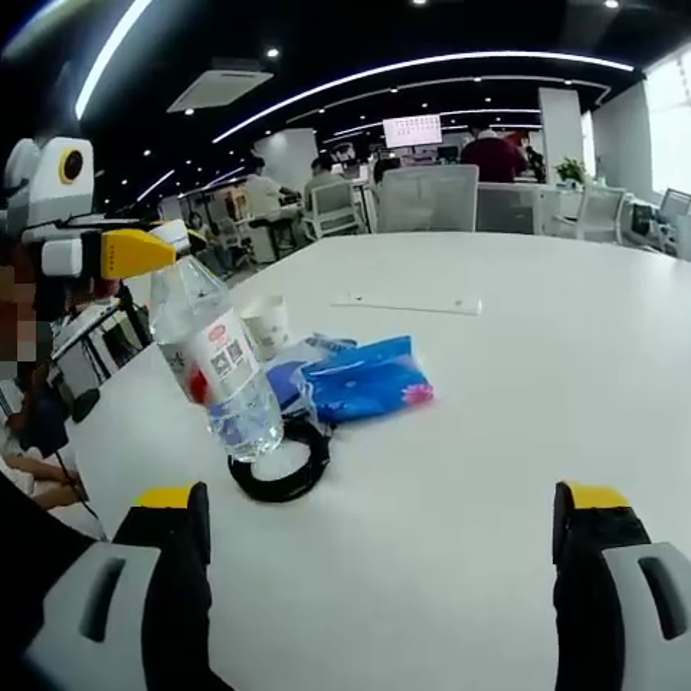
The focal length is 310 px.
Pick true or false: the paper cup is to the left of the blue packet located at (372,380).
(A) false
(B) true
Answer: B
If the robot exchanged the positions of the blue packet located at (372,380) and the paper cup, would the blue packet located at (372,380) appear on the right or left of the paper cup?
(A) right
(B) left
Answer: B
